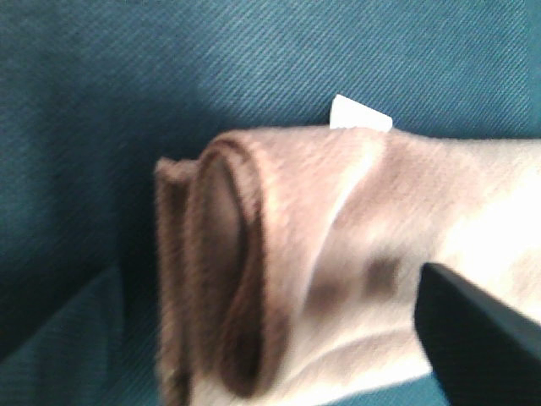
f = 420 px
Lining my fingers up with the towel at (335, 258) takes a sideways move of 1.8 cm right.
